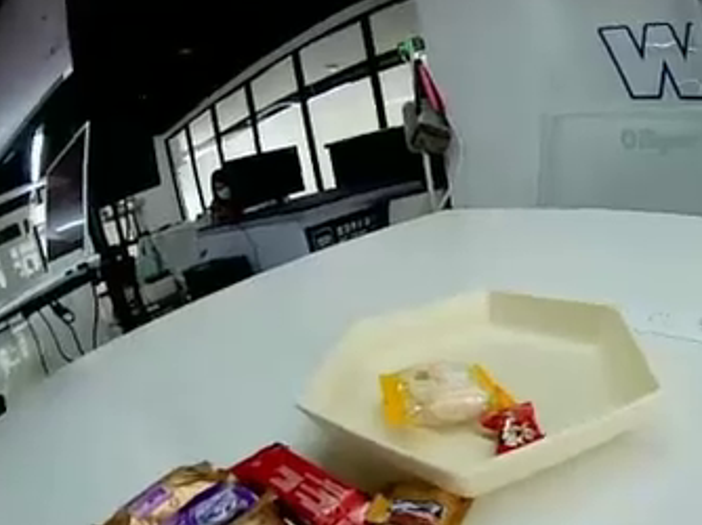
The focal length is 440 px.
What depth would a depth sensor at the camera report for the surface at 272,303?
Answer:
about 0.594 meters
Tell me if the surface at 488,43 is farther away than the surface at 251,519.
Answer:
yes
Compared to the surface at 667,515, how much farther from the lens is the surface at 286,521?
Answer:
about 0.056 meters
In this photo, does the surface at 633,381 lie less than 0.12 meters from the point the shot was taken from?
Answer:
no
